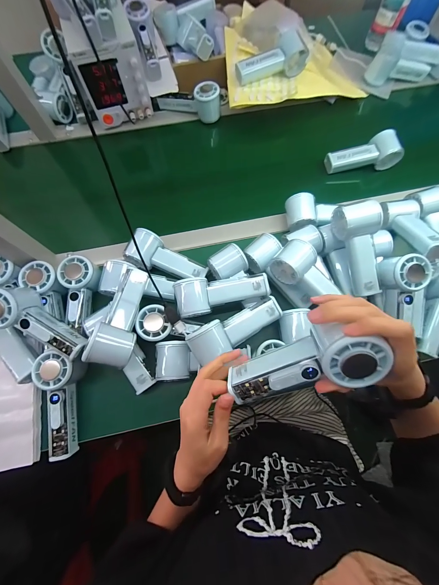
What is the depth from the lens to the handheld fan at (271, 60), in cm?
53.7
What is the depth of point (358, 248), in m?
0.379
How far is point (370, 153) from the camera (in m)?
0.512
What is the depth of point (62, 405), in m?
0.354
